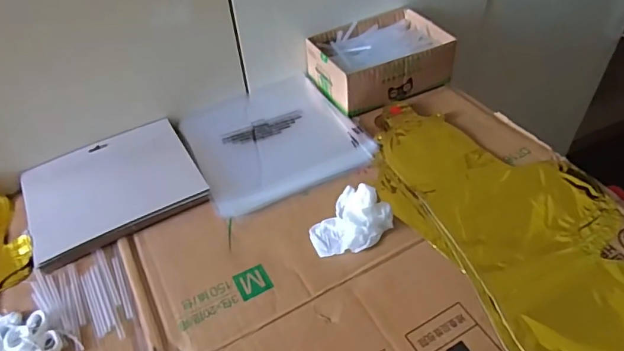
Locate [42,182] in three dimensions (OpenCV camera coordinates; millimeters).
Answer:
(-337, 9, 570)

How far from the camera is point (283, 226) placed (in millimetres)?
518

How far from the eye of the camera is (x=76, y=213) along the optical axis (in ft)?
1.77

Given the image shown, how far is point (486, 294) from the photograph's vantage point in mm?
443

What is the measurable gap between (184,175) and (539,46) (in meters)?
1.15

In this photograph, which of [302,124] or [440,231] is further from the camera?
[302,124]

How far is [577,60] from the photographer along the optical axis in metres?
1.26

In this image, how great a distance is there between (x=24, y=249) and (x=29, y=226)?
28 millimetres

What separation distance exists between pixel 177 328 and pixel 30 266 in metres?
0.20

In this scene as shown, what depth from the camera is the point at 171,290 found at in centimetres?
46.9

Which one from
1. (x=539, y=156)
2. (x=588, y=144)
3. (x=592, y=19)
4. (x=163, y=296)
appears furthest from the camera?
(x=588, y=144)

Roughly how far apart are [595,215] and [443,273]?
199 millimetres

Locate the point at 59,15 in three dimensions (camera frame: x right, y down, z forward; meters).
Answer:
(-0.344, -0.218, 0.622)

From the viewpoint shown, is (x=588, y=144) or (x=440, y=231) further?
(x=588, y=144)

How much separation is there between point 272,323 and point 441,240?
0.655ft

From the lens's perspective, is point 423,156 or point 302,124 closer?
point 423,156

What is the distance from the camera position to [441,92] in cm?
68.8

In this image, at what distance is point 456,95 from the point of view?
2.224ft

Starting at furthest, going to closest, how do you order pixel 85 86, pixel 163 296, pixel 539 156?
pixel 85 86 > pixel 539 156 > pixel 163 296

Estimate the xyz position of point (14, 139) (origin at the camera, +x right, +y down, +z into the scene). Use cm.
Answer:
(-39.5, -4.8, 60.4)

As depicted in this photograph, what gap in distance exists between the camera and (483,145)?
59.7 centimetres

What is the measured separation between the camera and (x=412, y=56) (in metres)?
0.64

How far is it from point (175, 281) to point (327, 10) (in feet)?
1.70
